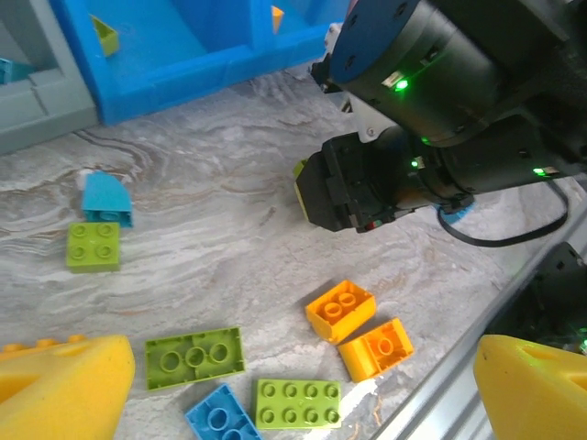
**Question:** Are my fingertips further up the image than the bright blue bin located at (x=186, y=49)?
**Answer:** No.

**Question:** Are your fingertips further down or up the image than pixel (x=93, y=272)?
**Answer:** Down.

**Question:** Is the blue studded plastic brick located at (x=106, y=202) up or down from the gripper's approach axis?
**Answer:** Down.

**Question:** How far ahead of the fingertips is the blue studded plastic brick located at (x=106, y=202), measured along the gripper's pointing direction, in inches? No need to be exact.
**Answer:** ~6 in.

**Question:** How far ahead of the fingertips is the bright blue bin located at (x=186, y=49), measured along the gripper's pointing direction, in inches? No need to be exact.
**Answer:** ~13 in.

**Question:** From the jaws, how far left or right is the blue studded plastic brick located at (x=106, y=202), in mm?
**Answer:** Left 137 mm.

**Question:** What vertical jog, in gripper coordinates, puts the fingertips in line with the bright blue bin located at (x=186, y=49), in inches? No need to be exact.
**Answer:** Up 3 in.

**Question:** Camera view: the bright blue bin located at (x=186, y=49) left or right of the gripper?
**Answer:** Left.

